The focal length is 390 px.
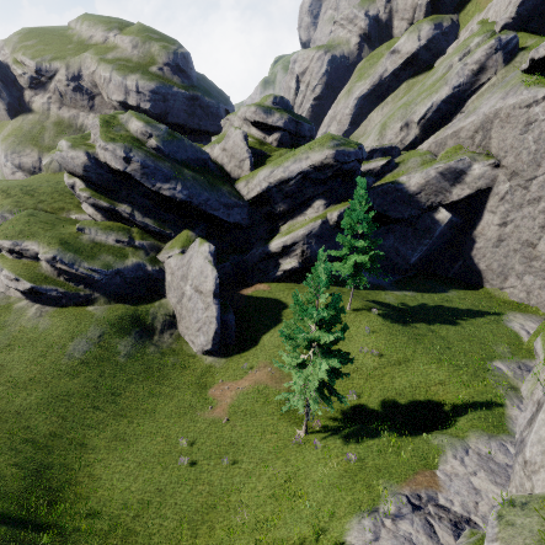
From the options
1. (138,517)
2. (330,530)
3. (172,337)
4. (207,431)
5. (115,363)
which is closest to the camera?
(330,530)

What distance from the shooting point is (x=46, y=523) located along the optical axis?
17455mm

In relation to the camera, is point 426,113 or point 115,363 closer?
point 115,363

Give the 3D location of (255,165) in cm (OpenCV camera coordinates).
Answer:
(-186, -1082, 4035)

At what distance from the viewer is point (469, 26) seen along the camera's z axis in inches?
2515

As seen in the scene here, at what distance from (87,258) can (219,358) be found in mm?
14322

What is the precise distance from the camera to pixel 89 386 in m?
26.4

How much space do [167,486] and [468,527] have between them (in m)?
14.2

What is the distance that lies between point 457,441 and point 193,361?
19259 mm

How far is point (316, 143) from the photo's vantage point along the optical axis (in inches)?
1400

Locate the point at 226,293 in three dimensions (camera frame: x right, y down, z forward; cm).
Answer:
(-442, 203, 3721)

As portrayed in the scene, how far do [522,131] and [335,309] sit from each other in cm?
2803

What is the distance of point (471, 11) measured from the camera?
65.2 m

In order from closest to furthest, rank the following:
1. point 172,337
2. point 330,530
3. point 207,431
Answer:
point 330,530 < point 207,431 < point 172,337

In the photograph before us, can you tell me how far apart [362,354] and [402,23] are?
6551cm

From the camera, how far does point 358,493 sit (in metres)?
16.3

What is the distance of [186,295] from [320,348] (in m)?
16.2

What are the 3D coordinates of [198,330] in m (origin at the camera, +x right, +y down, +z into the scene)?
(-6.07, 4.74, 31.62)

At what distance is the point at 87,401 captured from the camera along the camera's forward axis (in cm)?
2550

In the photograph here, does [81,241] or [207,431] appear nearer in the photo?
[207,431]

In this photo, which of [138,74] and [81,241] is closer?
[81,241]

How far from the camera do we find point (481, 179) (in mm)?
38589

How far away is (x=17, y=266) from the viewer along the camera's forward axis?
3244 centimetres
